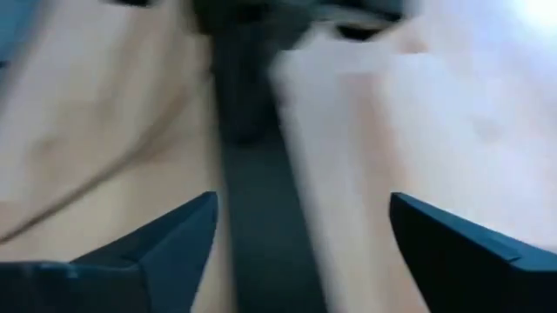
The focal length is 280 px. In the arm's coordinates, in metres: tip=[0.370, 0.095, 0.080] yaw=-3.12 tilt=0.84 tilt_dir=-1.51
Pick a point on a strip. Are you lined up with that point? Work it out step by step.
Strip: at (253, 218)
Going straight down, the gripper lands at: (301, 247)
Error right in the picture ≈ -0.034 m
Error up in the picture ≈ 0.020 m
Picture right, in the arm's axes = (cos(yaw), sin(yaw)) = (cos(-3.12), sin(-3.12)) = (-1.000, -0.022)
Picture up, in the arm's axes = (-sin(yaw), cos(yaw)) = (0.022, -1.000)
Move = error right × picture right + error up × picture up = -0.034 × (-1.000, -0.022) + 0.020 × (0.022, -1.000) = (0.034, -0.019) m
Target = tip + move = (0.370, 0.095) + (0.034, -0.019) = (0.404, 0.076) m
Distance to move = √(0.034² + (-0.019)²) = 0.039 m
Lined up (within 0.02 m)? 0.039 ≥ 0.02, so no
